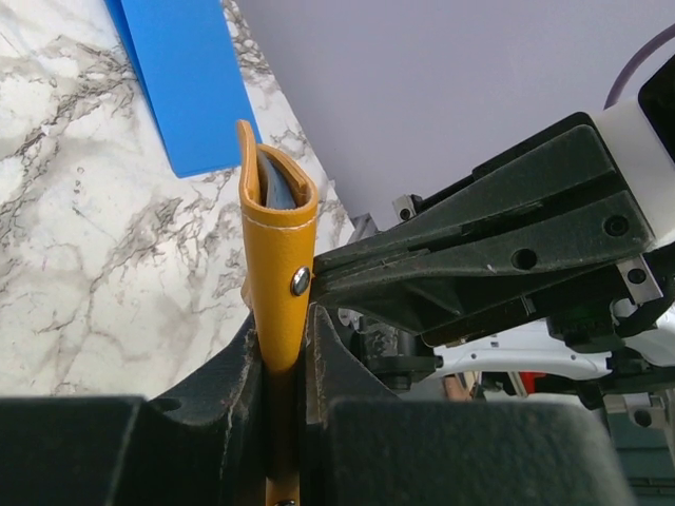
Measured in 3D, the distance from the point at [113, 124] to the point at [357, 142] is 40.1 cm.
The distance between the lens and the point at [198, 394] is 7.6 cm.
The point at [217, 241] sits 46.3 cm from the camera.
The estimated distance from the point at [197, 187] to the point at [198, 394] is 41.1 cm.
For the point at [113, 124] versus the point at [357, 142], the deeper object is the point at [357, 142].
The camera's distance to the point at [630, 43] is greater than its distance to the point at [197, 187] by 9.2 cm.
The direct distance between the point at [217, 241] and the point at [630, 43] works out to 52.8 cm.
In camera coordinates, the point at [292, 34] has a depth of 65.3 cm.
